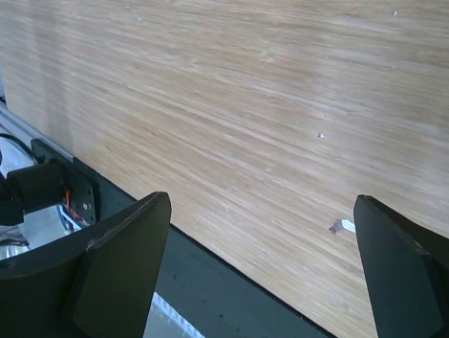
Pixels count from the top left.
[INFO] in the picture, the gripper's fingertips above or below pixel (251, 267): Above
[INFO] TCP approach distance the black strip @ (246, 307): 0.03 metres
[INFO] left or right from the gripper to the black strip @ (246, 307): Left
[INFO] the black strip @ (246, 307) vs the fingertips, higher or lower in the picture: Lower
